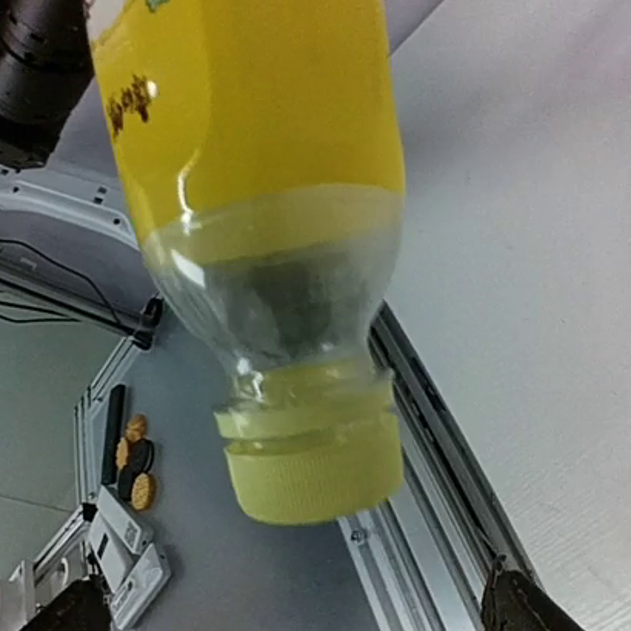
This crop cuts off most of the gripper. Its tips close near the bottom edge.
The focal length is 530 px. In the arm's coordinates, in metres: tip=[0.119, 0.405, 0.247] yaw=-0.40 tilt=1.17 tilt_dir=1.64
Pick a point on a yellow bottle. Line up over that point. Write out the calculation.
Yellow bottle: pixel (243, 83)
Where the gripper would land: (614, 574)
Error right in the picture ≈ 0.045 m, ignoring height (the point only appears left of the landing spot because of the viewpoint)
Error up in the picture ≈ 0.061 m
Picture right, in the arm's axes = (cos(yaw), sin(yaw)) = (cos(-0.40), sin(-0.40)) = (0.921, -0.389)
Picture up, in the arm's axes = (-sin(yaw), cos(yaw)) = (0.389, 0.921)
Move = error right · picture right + error up · picture up = 0.045 · (0.921, -0.389) + 0.061 · (0.389, 0.921) = (0.065, 0.039) m
Target = tip + move = (0.119, 0.405) + (0.065, 0.039) = (0.184, 0.444) m
Length of the move = √(0.065² + 0.039²) = 0.076 m
Lined up before moving (within 0.02 m)? 0.076 ≥ 0.02, so no
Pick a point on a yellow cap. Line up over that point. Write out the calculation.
Yellow cap: pixel (340, 476)
Where the gripper would land: (614, 574)
Error right in the picture ≈ 0.027 m, ignoring height (the point only appears left of the landing spot because of the viewpoint)
Error up in the picture ≈ 0.020 m
Picture right, in the arm's axes = (cos(yaw), sin(yaw)) = (cos(-0.40), sin(-0.40)) = (0.921, -0.389)
Picture up, in the arm's axes = (-sin(yaw), cos(yaw)) = (0.389, 0.921)
Move = error right · picture right + error up · picture up = 0.027 · (0.921, -0.389) + 0.020 · (0.389, 0.921) = (0.033, 0.008) m
Target = tip + move = (0.119, 0.405) + (0.033, 0.008) = (0.152, 0.413) m
Length of the move = √(0.033² + 0.008²) = 0.034 m
Lined up before moving (within 0.02 m)? 0.034 ≥ 0.02, so no
